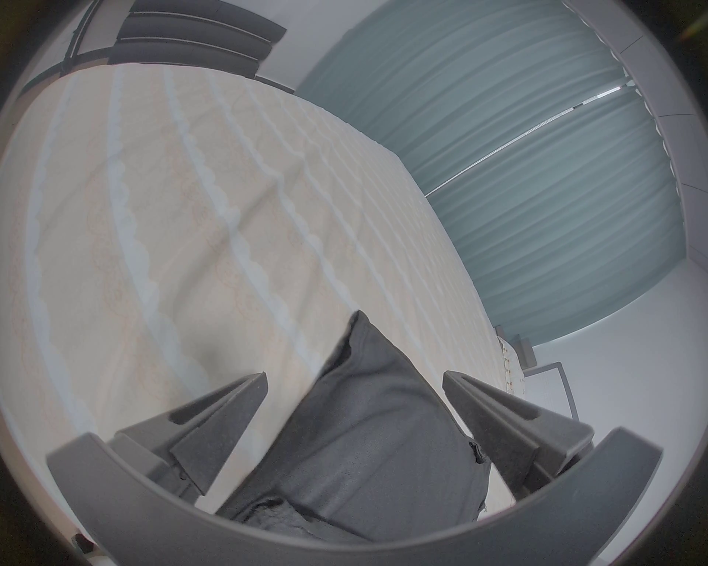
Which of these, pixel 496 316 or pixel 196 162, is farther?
pixel 496 316

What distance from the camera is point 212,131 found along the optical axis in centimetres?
14.8

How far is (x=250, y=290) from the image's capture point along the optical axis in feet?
0.437

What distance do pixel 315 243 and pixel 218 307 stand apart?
120 millimetres

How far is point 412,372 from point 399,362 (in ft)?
0.103

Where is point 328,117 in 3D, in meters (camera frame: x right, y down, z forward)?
(-0.073, -0.481, 0.446)

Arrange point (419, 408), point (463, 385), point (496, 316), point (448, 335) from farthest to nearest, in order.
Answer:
1. point (496, 316)
2. point (448, 335)
3. point (419, 408)
4. point (463, 385)

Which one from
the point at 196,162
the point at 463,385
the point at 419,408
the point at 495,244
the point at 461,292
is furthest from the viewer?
the point at 495,244

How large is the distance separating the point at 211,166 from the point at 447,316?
19.85 inches

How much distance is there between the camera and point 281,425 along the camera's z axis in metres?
0.107

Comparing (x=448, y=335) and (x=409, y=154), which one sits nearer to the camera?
(x=448, y=335)

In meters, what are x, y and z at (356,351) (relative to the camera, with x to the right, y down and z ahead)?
(0.002, 0.062, 0.167)

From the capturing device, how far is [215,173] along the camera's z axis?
0.457ft

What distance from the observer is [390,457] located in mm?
148

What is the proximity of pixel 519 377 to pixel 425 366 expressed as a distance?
4.041ft

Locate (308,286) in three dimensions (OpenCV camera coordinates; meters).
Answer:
(-0.042, 0.004, 0.174)

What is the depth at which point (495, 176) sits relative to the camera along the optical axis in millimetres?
1076

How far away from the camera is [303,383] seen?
133 mm

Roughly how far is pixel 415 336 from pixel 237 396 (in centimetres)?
26.5

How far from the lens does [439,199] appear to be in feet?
4.421

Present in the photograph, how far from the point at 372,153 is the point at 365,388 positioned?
2.305 feet

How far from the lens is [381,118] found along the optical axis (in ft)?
4.186

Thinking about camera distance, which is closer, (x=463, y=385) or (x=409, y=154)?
(x=463, y=385)
